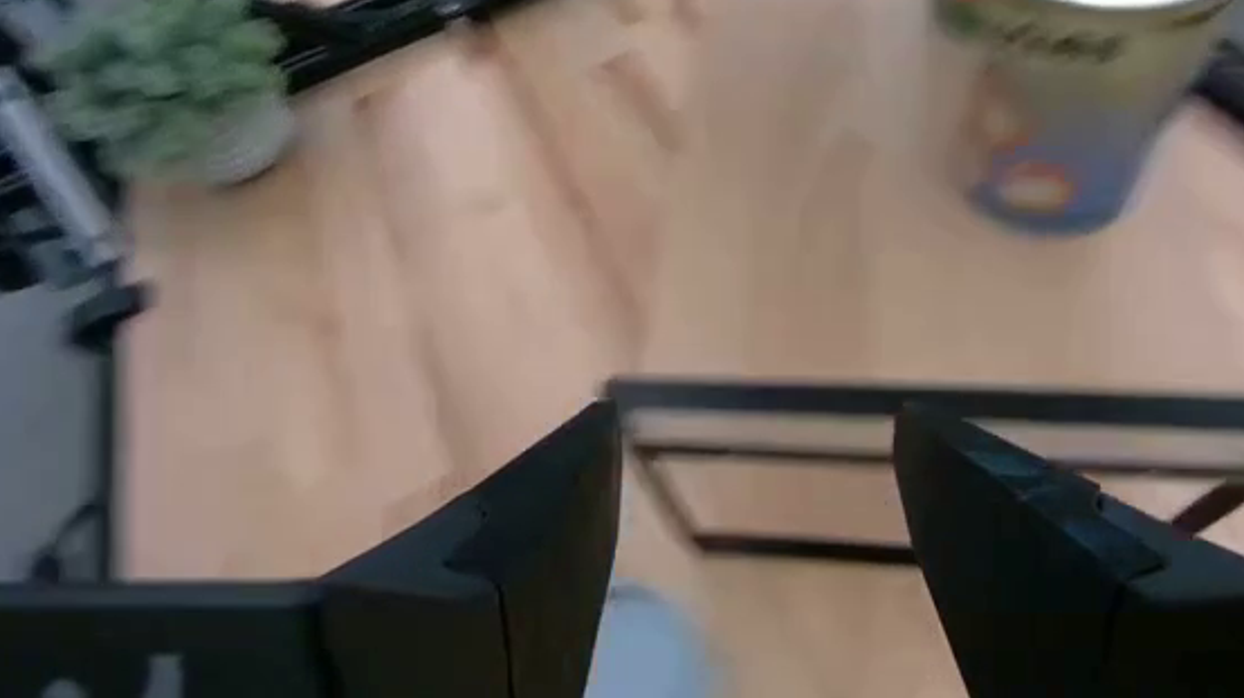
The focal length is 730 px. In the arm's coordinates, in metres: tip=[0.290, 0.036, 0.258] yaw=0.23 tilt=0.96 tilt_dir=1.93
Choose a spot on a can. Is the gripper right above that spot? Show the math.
Can: at (1103, 50)
Going straight down, the gripper lands at: (830, 672)
Error right in the image ≈ 0.095 m
Error up in the image ≈ 0.126 m
Image right, in the arm's axes = (cos(yaw), sin(yaw)) = (cos(0.23), sin(0.23)) = (0.974, 0.228)
Image up, in the arm's axes = (-sin(yaw), cos(yaw)) = (-0.228, 0.974)
Move = error right × image right + error up × image up = 0.095 × (0.974, 0.228) + 0.126 × (-0.228, 0.974) = (0.064, 0.144) m
New position = tip + move = (0.290, 0.036) + (0.064, 0.144) = (0.354, 0.180) m
Distance to move = √(0.064² + 0.144²) = 0.158 m
Lined up (within 0.02 m)? 0.158 ≥ 0.02, so no
